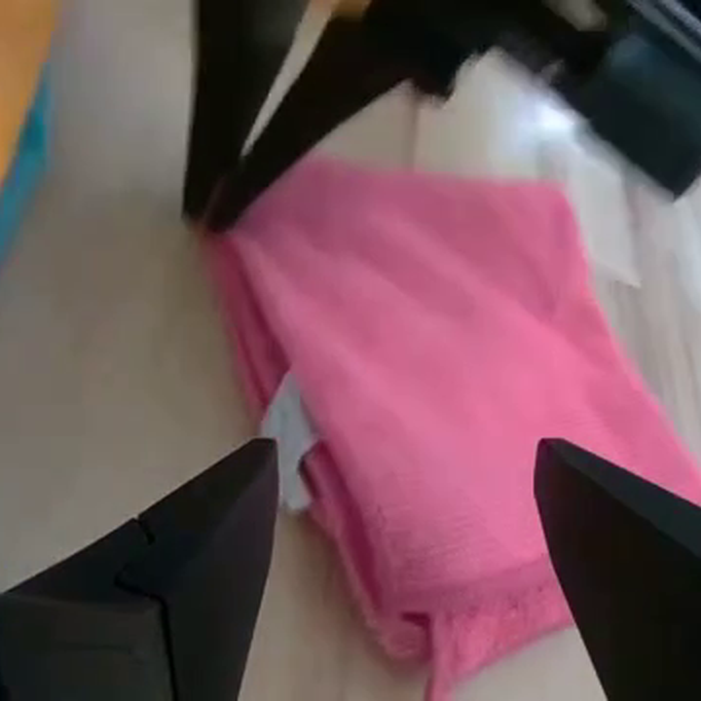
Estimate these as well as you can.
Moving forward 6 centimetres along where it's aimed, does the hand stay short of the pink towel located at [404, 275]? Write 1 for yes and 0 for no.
1

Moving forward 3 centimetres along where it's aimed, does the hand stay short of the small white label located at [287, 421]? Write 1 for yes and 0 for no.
1

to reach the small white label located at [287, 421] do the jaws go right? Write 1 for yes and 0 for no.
0

